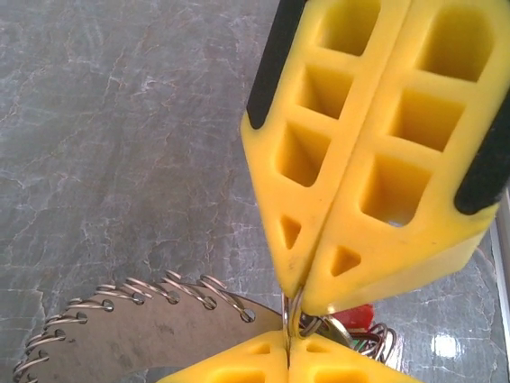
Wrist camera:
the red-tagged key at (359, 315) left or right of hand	Right.
